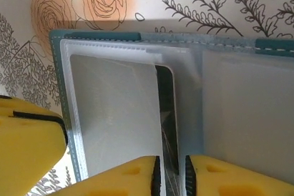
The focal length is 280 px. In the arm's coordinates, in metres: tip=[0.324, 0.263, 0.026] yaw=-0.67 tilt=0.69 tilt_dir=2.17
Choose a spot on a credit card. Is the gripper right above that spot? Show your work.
Credit card: pixel (166, 105)
Where the gripper would land: (176, 165)
Gap right in the picture ≈ -0.004 m
Gap up in the picture ≈ 0.021 m
Picture right, in the arm's axes = (cos(yaw), sin(yaw)) = (cos(-0.67), sin(-0.67)) = (0.784, -0.621)
Picture up, in the arm's axes = (-sin(yaw), cos(yaw)) = (0.621, 0.784)
Move = gap right * picture right + gap up * picture up = -0.004 * (0.784, -0.621) + 0.021 * (0.621, 0.784) = (0.010, 0.019) m
Goal = tip + move = (0.324, 0.263) + (0.010, 0.019) = (0.334, 0.282) m
Length of the move = sqrt(0.010^2 + 0.019^2) = 0.021 m
Lined up (within 0.02 m)? 0.021 >= 0.02, so no
